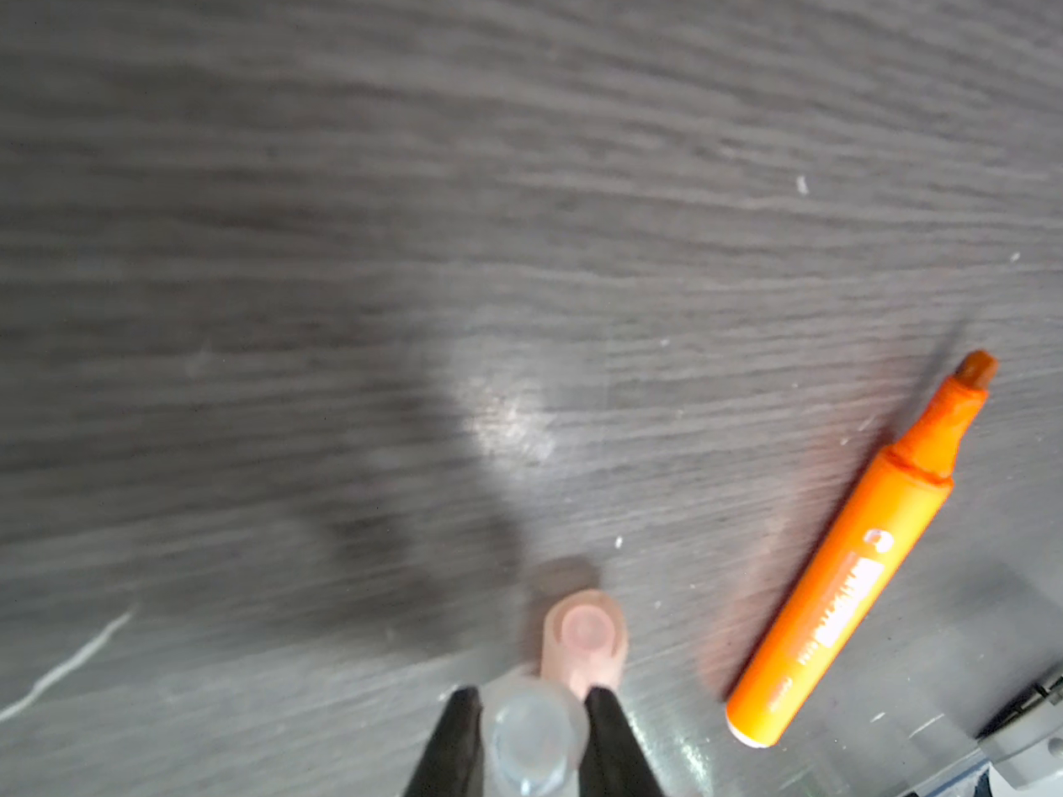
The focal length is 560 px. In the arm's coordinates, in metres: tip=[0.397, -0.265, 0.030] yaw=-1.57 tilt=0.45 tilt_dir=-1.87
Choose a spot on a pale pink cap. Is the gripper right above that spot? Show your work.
Pale pink cap: pixel (582, 637)
Spot straight below the gripper: (488, 646)
Gap right in the image: about 0.015 m
Gap up in the image: about 0.005 m
Image right, in the arm's axes = (cos(yaw), sin(yaw)) = (cos(-1.57), sin(-1.57)) = (0.001, -1.000)
Image up, in the arm's axes = (-sin(yaw), cos(yaw)) = (1.000, 0.001)
Move = gap right * image right + gap up * image up = 0.015 * (0.001, -1.000) + 0.005 * (1.000, 0.001) = (0.005, -0.015) m
Target = tip + move = (0.397, -0.265) + (0.005, -0.015) = (0.402, -0.280) m
Distance to move = sqrt(0.005^2 + (-0.015)^2) = 0.016 m
Lined up (within 0.02 m)? 0.016 < 0.02, so yes
